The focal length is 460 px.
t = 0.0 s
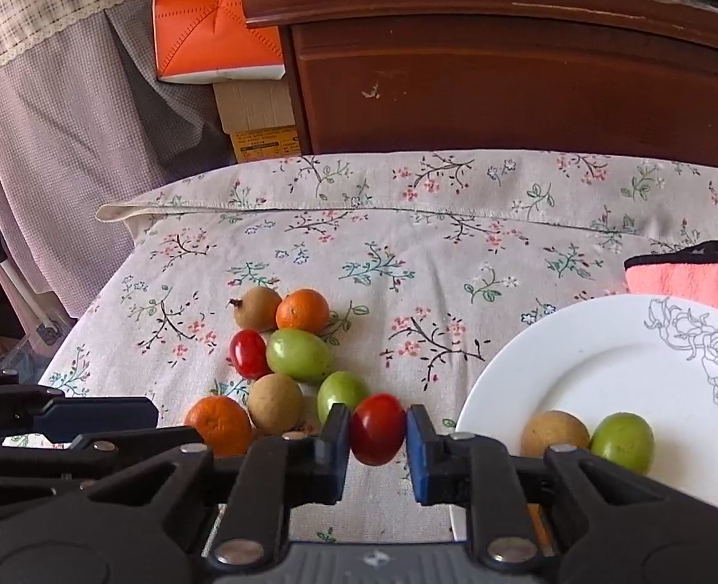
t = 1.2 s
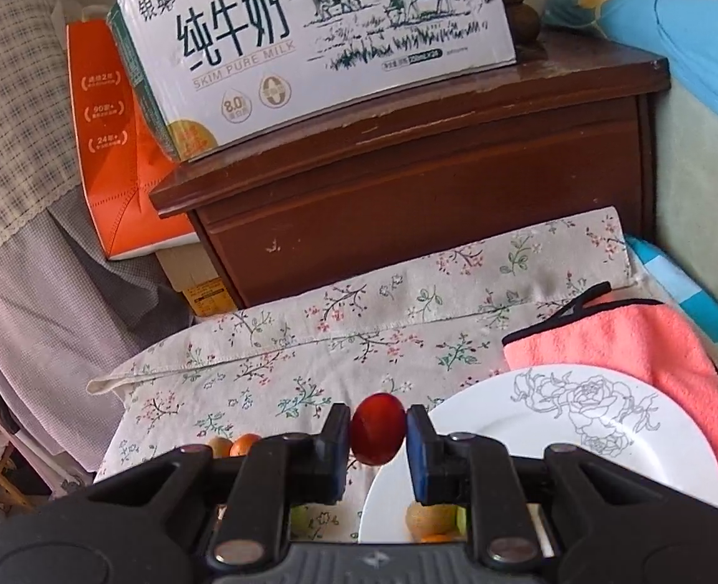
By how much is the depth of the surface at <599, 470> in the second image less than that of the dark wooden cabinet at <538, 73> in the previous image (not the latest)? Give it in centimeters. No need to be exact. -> 24 centimeters
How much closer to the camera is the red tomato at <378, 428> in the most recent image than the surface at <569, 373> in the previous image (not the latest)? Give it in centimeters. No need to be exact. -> 8 centimeters
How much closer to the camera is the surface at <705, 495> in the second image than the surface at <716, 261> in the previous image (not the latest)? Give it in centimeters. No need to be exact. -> 5 centimeters
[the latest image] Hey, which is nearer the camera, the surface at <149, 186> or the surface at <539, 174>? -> the surface at <539, 174>
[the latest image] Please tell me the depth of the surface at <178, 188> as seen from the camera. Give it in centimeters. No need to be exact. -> 40 centimeters
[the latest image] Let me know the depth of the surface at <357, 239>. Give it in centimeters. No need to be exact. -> 44 centimeters
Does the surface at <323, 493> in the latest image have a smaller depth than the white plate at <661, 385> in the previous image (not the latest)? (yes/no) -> yes
